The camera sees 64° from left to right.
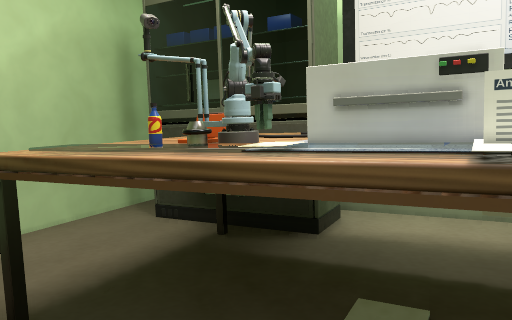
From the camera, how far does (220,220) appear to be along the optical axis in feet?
9.88

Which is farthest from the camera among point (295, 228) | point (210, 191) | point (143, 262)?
point (295, 228)

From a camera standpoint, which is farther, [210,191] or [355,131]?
[355,131]

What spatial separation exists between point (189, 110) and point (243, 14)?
6.499 ft

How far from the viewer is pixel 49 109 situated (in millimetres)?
3436

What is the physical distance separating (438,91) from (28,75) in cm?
318.9

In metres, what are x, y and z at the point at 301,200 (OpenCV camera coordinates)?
(0.328, 0.292, 2.958)

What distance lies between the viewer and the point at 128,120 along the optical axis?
165.66 inches

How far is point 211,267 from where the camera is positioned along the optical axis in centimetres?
235.8

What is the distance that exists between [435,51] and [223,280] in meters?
1.50

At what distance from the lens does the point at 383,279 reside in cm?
209.7

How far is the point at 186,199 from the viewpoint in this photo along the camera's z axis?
3.47 metres

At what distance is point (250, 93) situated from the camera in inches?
47.20

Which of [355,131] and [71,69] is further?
[71,69]

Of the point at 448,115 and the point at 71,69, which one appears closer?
the point at 448,115

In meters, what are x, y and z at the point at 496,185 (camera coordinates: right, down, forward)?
(0.442, 0.047, 0.753)

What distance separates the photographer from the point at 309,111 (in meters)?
1.33

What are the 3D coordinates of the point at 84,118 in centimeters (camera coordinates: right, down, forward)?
(-156.5, -37.9, 374.1)

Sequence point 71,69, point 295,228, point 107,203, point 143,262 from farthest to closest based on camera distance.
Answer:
point 107,203 → point 71,69 → point 295,228 → point 143,262

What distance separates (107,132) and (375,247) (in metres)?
2.72

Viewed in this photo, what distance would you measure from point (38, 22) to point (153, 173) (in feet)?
9.46

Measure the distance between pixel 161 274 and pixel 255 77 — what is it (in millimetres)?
1497

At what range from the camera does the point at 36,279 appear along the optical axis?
2.27 metres
